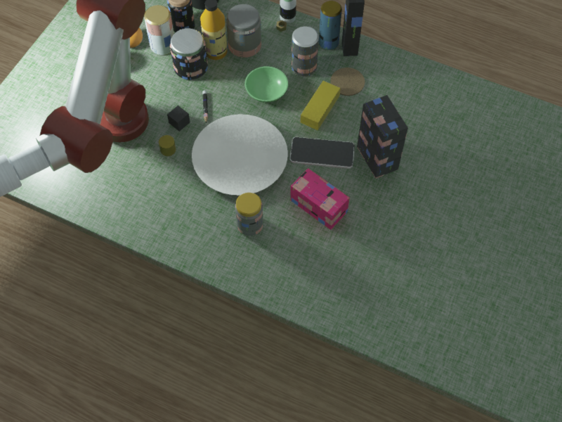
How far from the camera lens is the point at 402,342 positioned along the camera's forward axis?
1766mm

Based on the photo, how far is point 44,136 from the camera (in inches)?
64.15

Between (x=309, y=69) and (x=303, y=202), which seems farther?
(x=309, y=69)

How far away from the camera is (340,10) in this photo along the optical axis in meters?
2.047

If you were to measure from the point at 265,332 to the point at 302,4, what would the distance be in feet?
4.208

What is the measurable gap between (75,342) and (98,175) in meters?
0.655

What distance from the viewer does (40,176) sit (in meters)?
1.967

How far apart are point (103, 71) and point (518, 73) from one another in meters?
1.700

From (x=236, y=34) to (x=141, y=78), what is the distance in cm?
27.0

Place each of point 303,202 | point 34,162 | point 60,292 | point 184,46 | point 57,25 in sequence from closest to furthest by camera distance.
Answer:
1. point 34,162
2. point 303,202
3. point 184,46
4. point 57,25
5. point 60,292

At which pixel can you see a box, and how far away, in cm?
(319,198), 186.0 cm

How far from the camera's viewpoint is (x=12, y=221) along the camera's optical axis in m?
2.591

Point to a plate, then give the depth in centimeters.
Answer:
[239, 154], 199.3 centimeters

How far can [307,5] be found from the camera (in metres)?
3.033

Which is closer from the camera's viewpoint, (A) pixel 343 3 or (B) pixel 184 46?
(B) pixel 184 46

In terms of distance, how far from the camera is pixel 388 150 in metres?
1.875

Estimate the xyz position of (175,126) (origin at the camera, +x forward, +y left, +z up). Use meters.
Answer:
(2.025, 0.258, 0.207)

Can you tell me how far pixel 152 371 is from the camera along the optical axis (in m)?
2.357

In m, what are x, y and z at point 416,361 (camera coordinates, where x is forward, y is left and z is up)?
(1.746, -0.287, -0.318)
